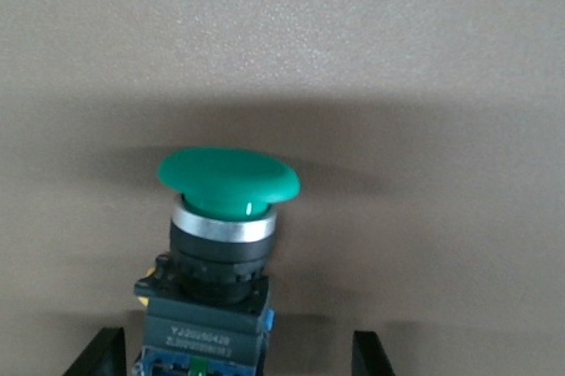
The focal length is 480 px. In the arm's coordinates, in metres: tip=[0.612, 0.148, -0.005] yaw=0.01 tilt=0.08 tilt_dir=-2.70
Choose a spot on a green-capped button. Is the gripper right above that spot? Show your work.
Green-capped button: at (215, 285)
Spot straight below the gripper: (242, 350)
Error right in the image ~ -0.004 m
Error up in the image ~ 0.034 m
Image right, in the arm's axes = (cos(yaw), sin(yaw)) = (cos(0.01), sin(0.01)) = (1.000, 0.010)
Image up, in the arm's axes = (-sin(yaw), cos(yaw)) = (-0.010, 1.000)
Move = error right * image right + error up * image up = -0.004 * (1.000, 0.010) + 0.034 * (-0.010, 1.000) = (-0.004, 0.034) m
Target = tip + move = (0.612, 0.148) + (-0.004, 0.034) = (0.608, 0.182) m
Length of the move = sqrt((-0.004)**2 + 0.034**2) = 0.034 m
Lined up (within 0.02 m)? 0.034 >= 0.02, so no
